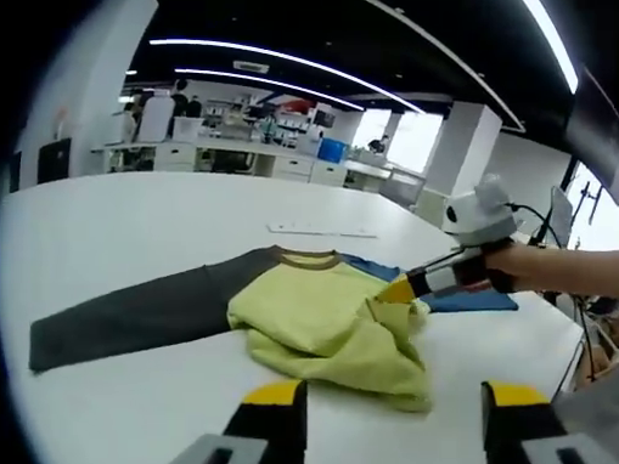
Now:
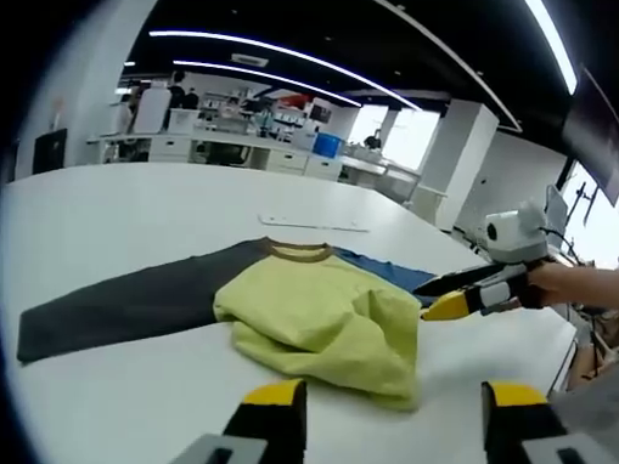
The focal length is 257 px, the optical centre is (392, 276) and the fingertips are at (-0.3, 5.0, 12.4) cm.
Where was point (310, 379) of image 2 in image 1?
[322, 383]
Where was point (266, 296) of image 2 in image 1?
[279, 304]
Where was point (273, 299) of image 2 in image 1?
[285, 307]
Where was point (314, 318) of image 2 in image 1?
[325, 325]
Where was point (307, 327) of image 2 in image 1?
[319, 333]
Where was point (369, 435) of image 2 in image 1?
[379, 436]
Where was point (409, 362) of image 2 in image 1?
[419, 364]
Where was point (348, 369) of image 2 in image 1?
[359, 372]
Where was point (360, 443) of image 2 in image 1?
[370, 445]
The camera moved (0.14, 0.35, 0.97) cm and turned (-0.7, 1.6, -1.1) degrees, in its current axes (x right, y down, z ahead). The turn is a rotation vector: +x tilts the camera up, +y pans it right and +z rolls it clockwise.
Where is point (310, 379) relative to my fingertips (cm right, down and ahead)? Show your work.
Match in image 1: (322, 383)
Lens distortion: too large to triangulate
Depth: about 22.7 cm
Right of the camera: about -7.9 cm
Down from the camera: about 10.1 cm
Offset = (right, down, depth) - fingertips = (-7.9, 10.1, 22.7) - (-0.3, 5.0, 12.4) = (-7.6, 5.1, 10.3) cm
Between the fingers? no
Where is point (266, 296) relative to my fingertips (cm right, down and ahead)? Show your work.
Match in image 1: (279, 304)
Lens distortion: small
Corrected for the turn = (279, 304) rotated by (0.7, -1.6, 1.1) degrees = (270, 299)
Parallax in x = 270 - 266 = 4 px, too small to triangulate
Depth: about 29.4 cm
Right of the camera: about -15.7 cm
Down from the camera: about 2.6 cm
Offset = (right, down, depth) - fingertips = (-15.7, 2.6, 29.4) - (-0.3, 5.0, 12.4) = (-15.4, -2.4, 17.0) cm
Between the fingers? no
